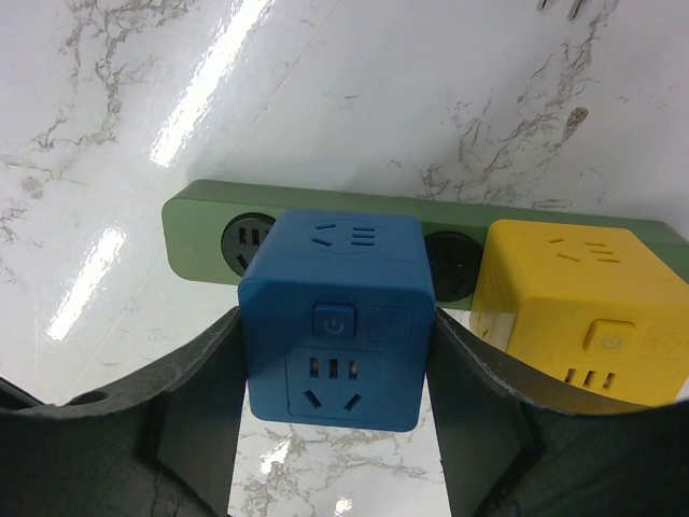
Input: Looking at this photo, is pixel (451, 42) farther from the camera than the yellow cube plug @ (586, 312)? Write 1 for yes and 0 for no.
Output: 1
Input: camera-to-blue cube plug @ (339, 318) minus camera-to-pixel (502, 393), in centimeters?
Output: Around 5.0 cm
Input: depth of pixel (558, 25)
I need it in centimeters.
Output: Around 17.3 cm
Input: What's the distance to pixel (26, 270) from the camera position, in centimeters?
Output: Around 26.5 cm
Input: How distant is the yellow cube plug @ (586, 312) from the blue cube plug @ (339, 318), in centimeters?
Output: Around 7.7 cm
